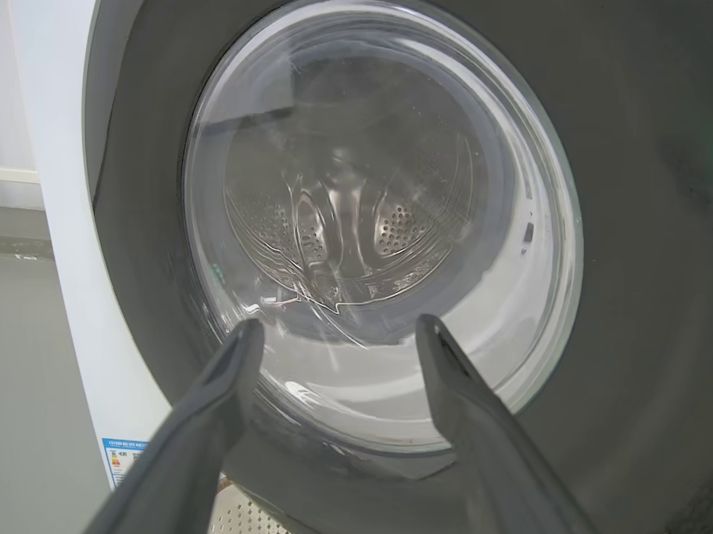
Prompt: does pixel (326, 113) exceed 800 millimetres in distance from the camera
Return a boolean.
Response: False

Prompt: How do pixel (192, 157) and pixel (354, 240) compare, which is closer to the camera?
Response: Pixel (192, 157).

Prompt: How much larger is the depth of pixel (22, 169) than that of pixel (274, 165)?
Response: 706 millimetres.

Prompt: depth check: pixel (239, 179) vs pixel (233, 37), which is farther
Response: Pixel (239, 179).

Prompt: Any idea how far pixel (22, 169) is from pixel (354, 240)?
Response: 1207 millimetres.

